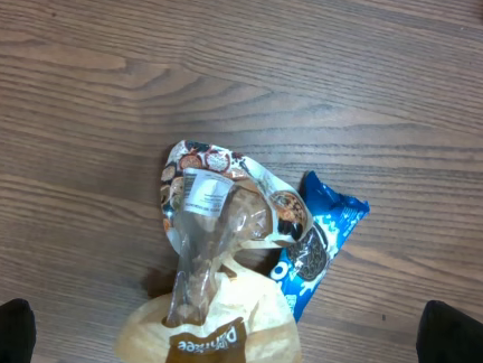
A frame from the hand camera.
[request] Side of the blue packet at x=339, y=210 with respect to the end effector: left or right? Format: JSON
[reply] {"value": "right"}
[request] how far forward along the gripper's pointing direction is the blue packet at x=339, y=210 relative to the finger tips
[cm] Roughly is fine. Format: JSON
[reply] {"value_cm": 19}
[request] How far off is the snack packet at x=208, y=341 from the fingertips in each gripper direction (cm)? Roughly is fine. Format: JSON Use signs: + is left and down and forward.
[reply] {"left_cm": 1, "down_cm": 16, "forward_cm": 14}
